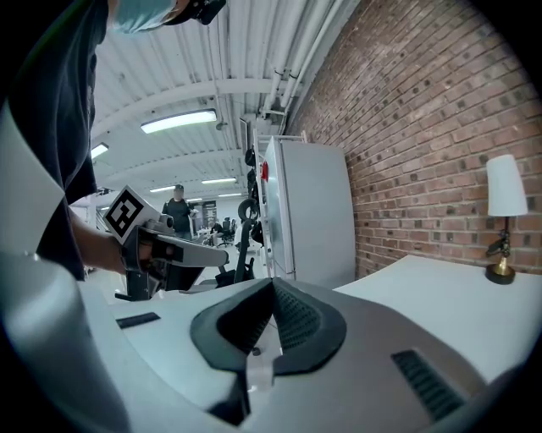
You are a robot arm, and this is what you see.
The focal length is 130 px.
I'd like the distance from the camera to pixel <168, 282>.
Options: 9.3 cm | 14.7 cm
14.7 cm
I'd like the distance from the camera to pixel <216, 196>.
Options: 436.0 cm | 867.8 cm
436.0 cm
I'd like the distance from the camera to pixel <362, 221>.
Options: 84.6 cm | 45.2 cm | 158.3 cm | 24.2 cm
84.6 cm
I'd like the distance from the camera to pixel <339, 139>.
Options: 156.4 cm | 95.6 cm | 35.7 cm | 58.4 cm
95.6 cm
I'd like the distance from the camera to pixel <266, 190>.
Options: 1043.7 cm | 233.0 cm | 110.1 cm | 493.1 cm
110.1 cm
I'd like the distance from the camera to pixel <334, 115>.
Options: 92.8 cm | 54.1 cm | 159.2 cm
92.8 cm
